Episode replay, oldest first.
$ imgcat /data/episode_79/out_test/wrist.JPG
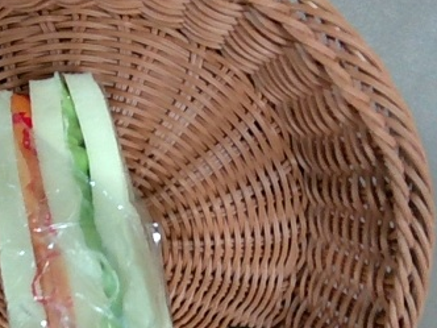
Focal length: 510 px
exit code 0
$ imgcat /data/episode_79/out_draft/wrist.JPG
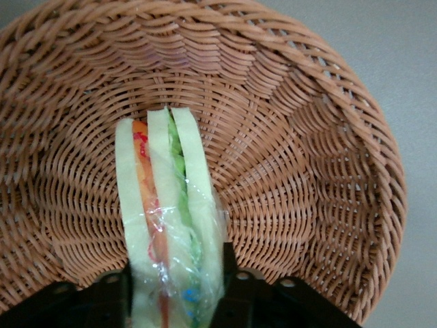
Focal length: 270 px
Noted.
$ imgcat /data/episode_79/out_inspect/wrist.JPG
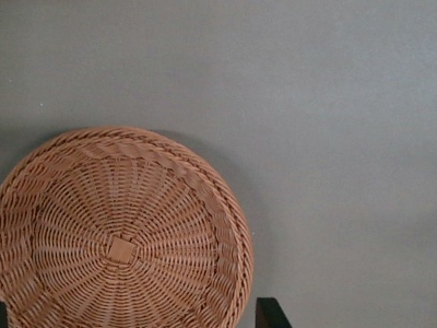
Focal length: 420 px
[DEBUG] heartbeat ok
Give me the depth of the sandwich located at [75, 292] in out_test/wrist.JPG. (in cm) 16.3
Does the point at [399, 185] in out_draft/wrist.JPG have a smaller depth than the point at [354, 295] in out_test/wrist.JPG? Yes.
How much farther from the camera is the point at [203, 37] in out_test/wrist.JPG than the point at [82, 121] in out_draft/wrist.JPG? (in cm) 2.9
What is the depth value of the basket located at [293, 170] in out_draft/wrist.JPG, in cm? 19.2
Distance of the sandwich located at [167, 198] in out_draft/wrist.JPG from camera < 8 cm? No.
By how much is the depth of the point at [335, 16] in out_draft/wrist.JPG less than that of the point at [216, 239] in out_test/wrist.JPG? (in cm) 7.0
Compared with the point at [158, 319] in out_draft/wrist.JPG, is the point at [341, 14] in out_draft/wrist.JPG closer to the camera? No.
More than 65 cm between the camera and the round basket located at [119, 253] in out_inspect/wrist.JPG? No.
